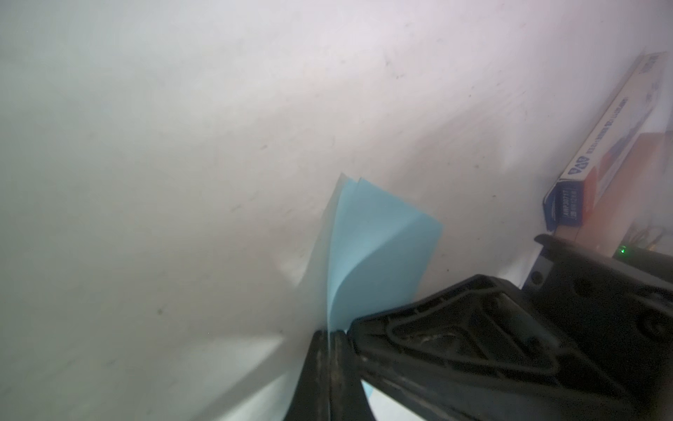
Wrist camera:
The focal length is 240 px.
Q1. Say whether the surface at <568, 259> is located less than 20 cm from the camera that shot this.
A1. yes

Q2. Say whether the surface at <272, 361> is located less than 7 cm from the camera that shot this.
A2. no

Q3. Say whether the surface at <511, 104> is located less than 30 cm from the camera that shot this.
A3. yes

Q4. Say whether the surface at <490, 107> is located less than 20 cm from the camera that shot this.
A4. yes

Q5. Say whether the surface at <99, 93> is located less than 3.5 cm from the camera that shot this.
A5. no

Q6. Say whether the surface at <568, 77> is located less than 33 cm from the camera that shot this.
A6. yes

